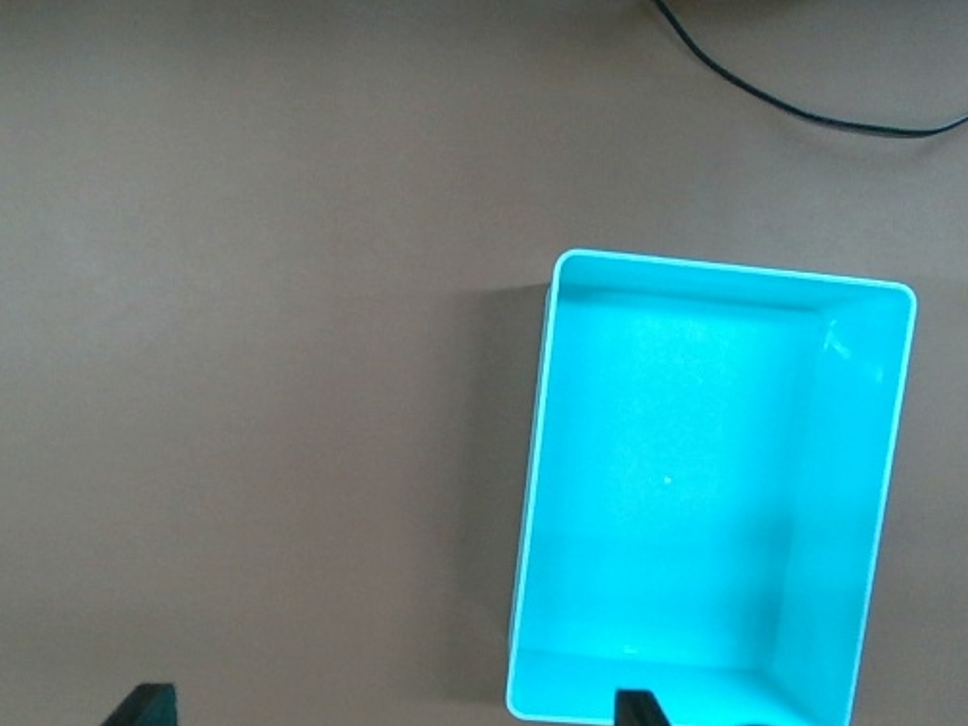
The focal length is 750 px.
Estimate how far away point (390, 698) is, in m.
0.614
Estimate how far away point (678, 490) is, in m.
0.595
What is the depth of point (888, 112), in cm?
56.7
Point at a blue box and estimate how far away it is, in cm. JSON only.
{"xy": [721, 402], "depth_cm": 58.8}
